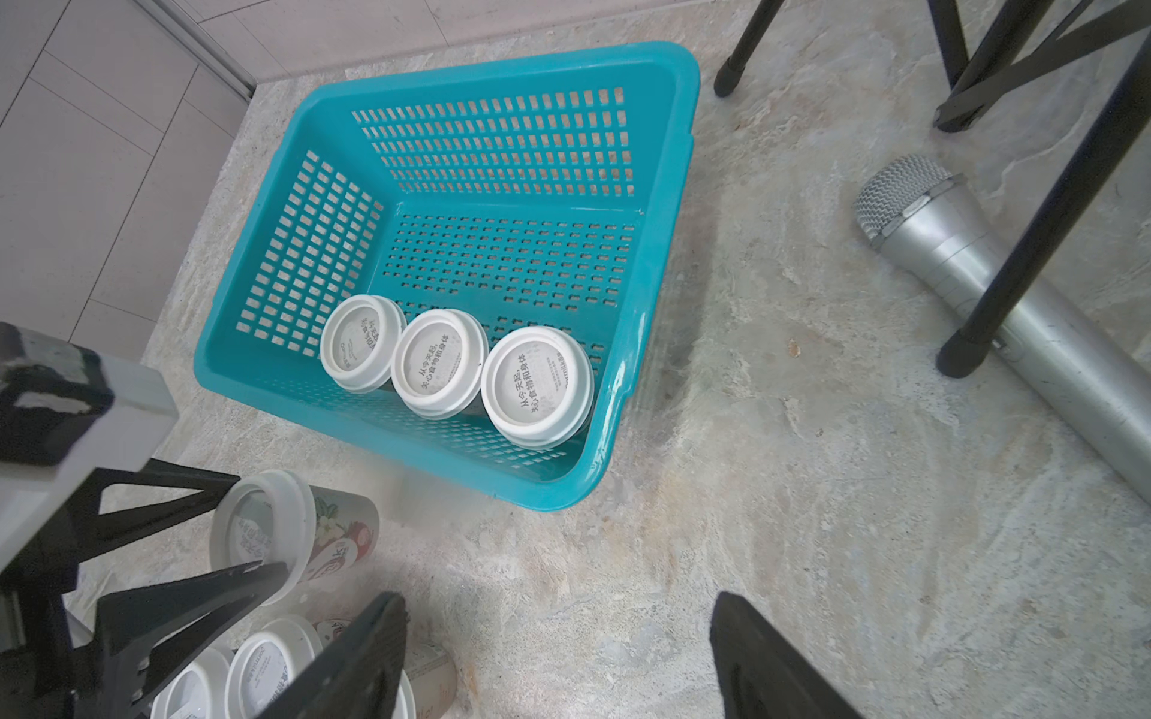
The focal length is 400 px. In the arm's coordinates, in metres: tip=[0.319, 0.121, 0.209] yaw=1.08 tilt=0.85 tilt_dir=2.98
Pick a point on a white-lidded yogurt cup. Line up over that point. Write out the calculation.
White-lidded yogurt cup: pixel (441, 348)
Spot straight below the gripper: (662, 557)
Error right in the image ≈ -0.136 m
Error up in the image ≈ 0.130 m
Image right, in the arm's axes = (cos(yaw), sin(yaw)) = (cos(1.08), sin(1.08)) = (0.471, 0.882)
Image up, in the arm's axes = (-sin(yaw), cos(yaw)) = (-0.882, 0.471)
Move = error right × image right + error up × image up = -0.136 × (0.471, 0.882) + 0.130 × (-0.882, 0.471) = (-0.179, -0.059) m
Target = tip + move = (0.319, 0.121) + (-0.179, -0.059) = (0.140, 0.062) m
Length of the move = √((-0.179)² + (-0.059)²) = 0.188 m
Lined up before the move (within 0.02 m)? 0.188 ≥ 0.02, so no
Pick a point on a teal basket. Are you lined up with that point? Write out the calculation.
Teal basket: pixel (477, 188)
Spot straight below the gripper: (662, 557)
Error right in the image ≈ -0.145 m
Error up in the image ≈ 0.300 m
Image right, in the arm's axes = (cos(yaw), sin(yaw)) = (cos(1.08), sin(1.08)) = (0.471, 0.882)
Image up, in the arm's axes = (-sin(yaw), cos(yaw)) = (-0.882, 0.471)
Move = error right × image right + error up × image up = -0.145 × (0.471, 0.882) + 0.300 × (-0.882, 0.471) = (-0.333, 0.013) m
Target = tip + move = (0.319, 0.121) + (-0.333, 0.013) = (-0.014, 0.134) m
Length of the move = √((-0.333)² + 0.013²) = 0.333 m
Lined up (within 0.02 m)? 0.333 ≥ 0.02, so no
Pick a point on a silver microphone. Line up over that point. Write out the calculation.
Silver microphone: pixel (921, 218)
Spot straight below the gripper: (662, 557)
Error right in the image ≈ 0.163 m
Error up in the image ≈ 0.174 m
Image right, in the arm's axes = (cos(yaw), sin(yaw)) = (cos(1.08), sin(1.08)) = (0.471, 0.882)
Image up, in the arm's axes = (-sin(yaw), cos(yaw)) = (-0.882, 0.471)
Move = error right × image right + error up × image up = 0.163 × (0.471, 0.882) + 0.174 × (-0.882, 0.471) = (-0.077, 0.226) m
Target = tip + move = (0.319, 0.121) + (-0.077, 0.226) = (0.242, 0.347) m
Length of the move = √((-0.077)² + 0.226²) = 0.239 m
Lined up before the move (within 0.02 m)? 0.239 ≥ 0.02, so no
